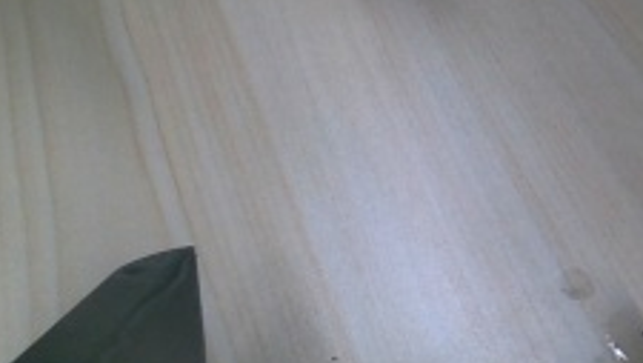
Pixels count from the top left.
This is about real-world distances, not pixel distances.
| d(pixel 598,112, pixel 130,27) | 11 centimeters. |
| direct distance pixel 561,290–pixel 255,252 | 6 centimeters. |
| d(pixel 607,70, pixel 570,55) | 1 centimeter. |
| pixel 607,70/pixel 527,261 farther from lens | Pixel 607,70. |
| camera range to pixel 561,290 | 11 centimeters. |
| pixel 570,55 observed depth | 14 centimeters. |
